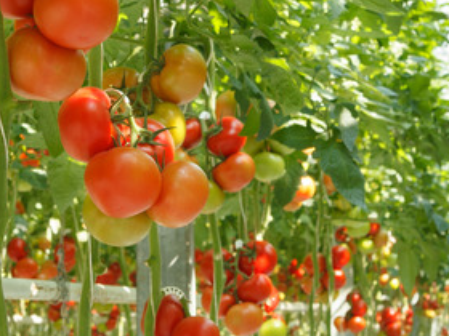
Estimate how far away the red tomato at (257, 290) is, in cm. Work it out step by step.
Edge pixels: (236, 288), (274, 288)
Actual span ≈ 6.5 cm
Apparent span = 274 − 236 = 38 px
Focal length ≈ 850 px
Distance = focal length × actual span / apparent span = 850 × 6.5 / 38 = 145.4 cm
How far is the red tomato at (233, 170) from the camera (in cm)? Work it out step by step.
Edge pixels: (217, 185), (253, 158)
Actual span ≈ 5.8 cm
Apparent span = √((253 − 217)² + (185 − 158)²) = 45 px
Distance = focal length × actual span / apparent span = 850 × 5.8 / 45 = 109.6 cm
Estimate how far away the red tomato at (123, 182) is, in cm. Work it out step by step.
Edge pixels: (84, 181), (162, 181)
Actual span ≈ 6.3 cm
Apparent span = 162 − 84 = 78 px
Distance = focal length × actual span / apparent span = 850 × 6.3 / 78 = 68.7 cm
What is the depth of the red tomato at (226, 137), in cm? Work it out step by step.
Edge pixels: (240, 121), (215, 156)
Actual span ≈ 5.7 cm
Apparent span = √((240 − 215)² + (156 − 121)²) = 43 px
Distance = focal length × actual span / apparent span = 850 × 5.7 / 43 = 112.7 cm
